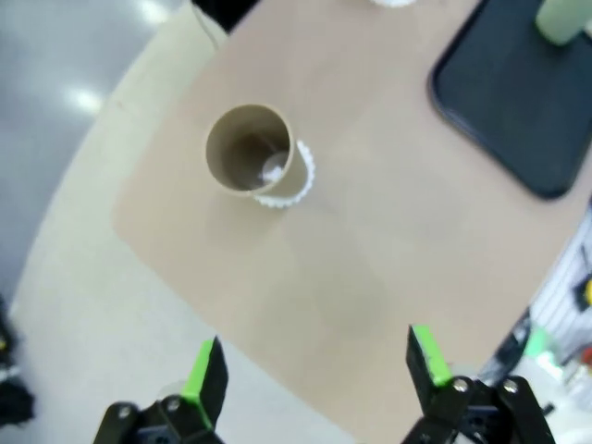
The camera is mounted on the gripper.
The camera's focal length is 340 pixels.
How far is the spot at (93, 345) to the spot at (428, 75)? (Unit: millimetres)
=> It's about 1710 mm.
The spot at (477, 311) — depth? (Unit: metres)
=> Depth: 0.404 m.
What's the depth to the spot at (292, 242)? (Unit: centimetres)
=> Its depth is about 44.9 cm.
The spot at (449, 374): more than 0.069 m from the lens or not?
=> yes
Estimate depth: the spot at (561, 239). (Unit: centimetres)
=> 37.9 cm from the camera.
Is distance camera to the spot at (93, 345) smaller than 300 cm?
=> yes
